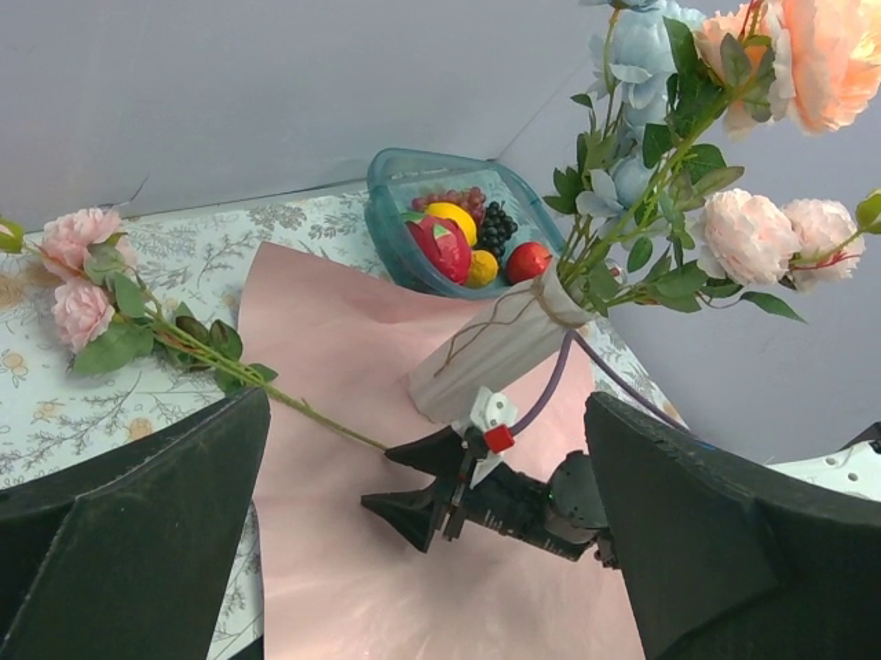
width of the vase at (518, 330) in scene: 8 centimeters.
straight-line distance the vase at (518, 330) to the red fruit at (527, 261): 36 centimeters.
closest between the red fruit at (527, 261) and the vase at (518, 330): The vase.
